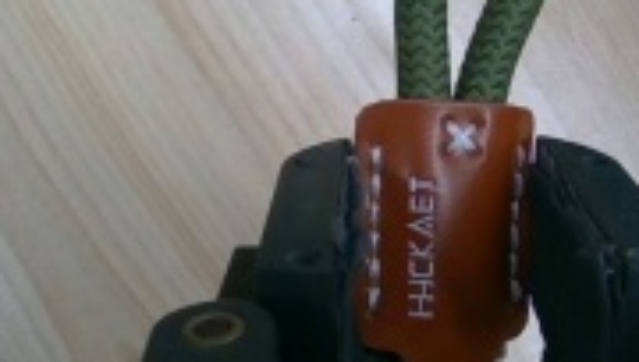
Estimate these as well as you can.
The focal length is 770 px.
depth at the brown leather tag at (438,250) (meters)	0.084
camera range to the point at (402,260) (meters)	0.085
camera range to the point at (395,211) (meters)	0.084
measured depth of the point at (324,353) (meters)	0.073
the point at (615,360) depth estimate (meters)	0.071
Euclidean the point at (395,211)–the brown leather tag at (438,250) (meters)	0.006
